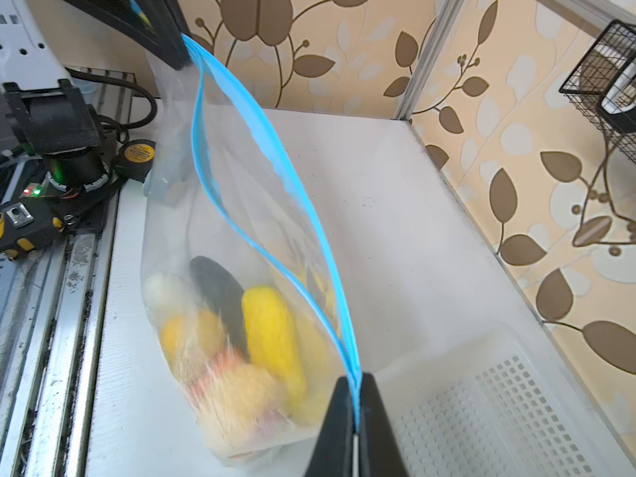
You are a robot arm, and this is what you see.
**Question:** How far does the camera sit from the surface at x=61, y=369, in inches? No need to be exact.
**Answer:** Maybe 15 inches.

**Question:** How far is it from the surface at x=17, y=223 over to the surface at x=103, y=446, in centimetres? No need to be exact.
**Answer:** 27 centimetres

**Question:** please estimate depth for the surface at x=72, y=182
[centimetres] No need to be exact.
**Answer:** Close to 47 centimetres.

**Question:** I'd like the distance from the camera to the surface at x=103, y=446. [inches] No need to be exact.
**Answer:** The depth is 14 inches.

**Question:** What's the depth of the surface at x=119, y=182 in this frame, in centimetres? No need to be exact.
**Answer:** Roughly 52 centimetres.

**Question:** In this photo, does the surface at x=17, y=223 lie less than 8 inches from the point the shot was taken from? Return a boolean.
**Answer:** false

